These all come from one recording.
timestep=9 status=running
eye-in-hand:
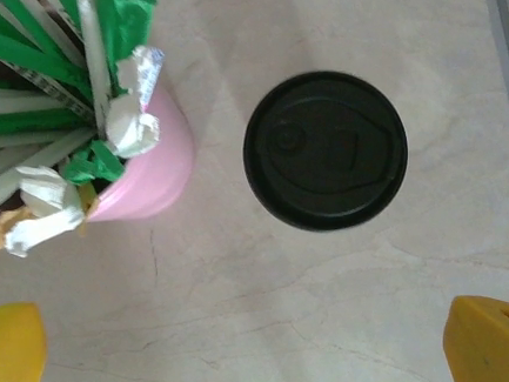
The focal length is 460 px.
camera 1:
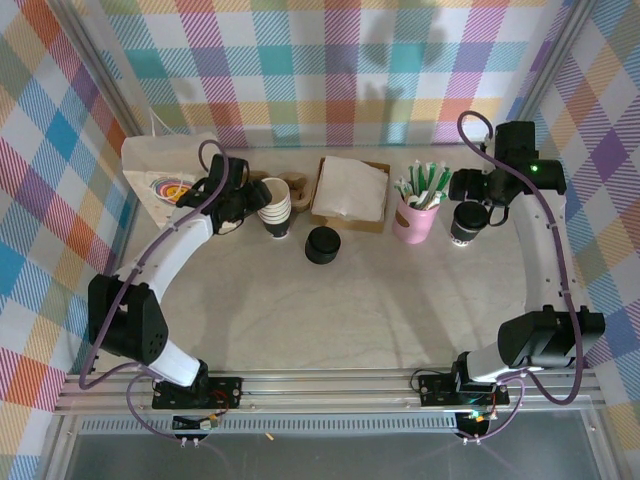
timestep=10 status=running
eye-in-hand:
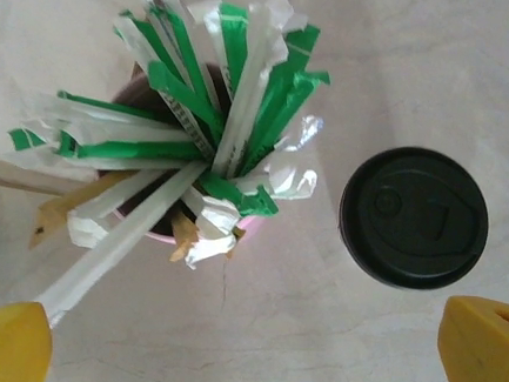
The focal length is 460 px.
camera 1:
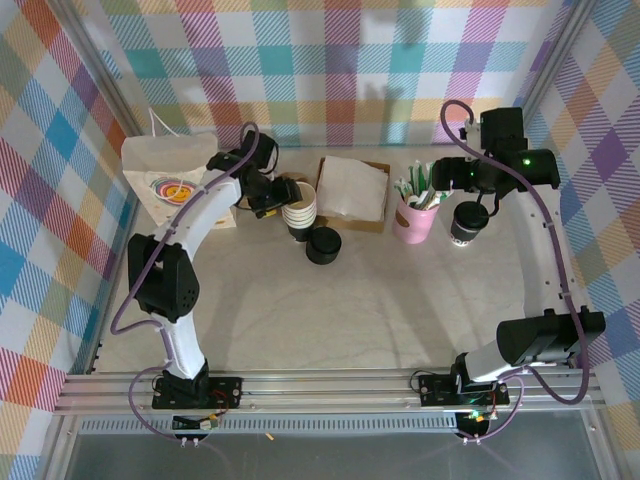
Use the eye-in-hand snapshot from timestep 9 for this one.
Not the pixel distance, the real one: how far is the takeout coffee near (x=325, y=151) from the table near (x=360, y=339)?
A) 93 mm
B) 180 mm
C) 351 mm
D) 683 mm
B)
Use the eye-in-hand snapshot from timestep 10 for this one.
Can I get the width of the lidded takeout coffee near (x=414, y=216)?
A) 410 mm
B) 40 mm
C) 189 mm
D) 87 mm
D)
